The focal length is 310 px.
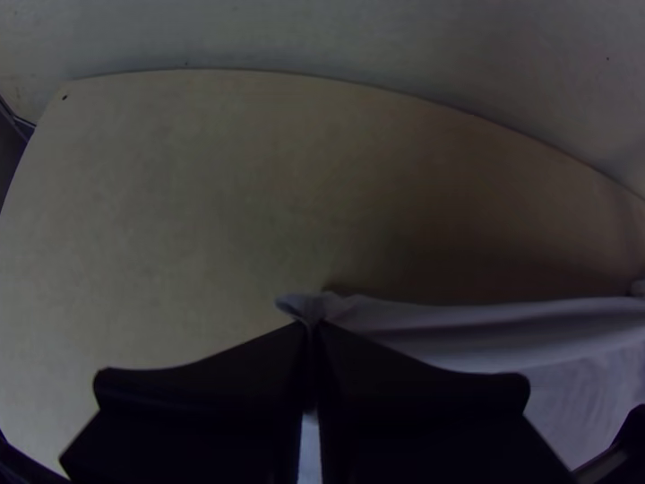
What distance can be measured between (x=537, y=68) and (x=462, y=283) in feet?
0.794

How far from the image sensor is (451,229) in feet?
0.798

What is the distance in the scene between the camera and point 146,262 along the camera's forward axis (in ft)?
0.633

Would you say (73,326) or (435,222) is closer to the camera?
(73,326)

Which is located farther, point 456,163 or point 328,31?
point 456,163

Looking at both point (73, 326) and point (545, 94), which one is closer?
point (73, 326)

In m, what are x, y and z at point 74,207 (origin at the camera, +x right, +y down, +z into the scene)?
(-0.208, -0.030, 0.199)

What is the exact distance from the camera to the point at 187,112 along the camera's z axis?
0.243 metres

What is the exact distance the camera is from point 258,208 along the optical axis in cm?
22.1

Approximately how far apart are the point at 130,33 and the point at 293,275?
0.945ft

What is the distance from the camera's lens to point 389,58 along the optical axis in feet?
0.850

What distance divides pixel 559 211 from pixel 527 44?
7.59 inches

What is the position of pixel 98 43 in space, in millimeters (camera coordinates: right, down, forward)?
(-232, -212, 210)

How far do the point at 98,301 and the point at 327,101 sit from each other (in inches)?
10.14

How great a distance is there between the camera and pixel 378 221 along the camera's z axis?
0.232 metres

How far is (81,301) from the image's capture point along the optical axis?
0.174 metres

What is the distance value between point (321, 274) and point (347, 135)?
0.126 meters

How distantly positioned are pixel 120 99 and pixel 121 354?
241 millimetres

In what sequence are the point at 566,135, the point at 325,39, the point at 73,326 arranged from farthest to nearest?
1. the point at 566,135
2. the point at 325,39
3. the point at 73,326

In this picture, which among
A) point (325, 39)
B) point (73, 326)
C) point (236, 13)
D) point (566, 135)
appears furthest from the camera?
point (566, 135)

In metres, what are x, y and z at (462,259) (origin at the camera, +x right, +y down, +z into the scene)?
(0.115, 0.014, 0.236)

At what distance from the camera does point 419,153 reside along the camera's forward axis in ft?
0.871

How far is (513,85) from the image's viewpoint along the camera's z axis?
25.6cm
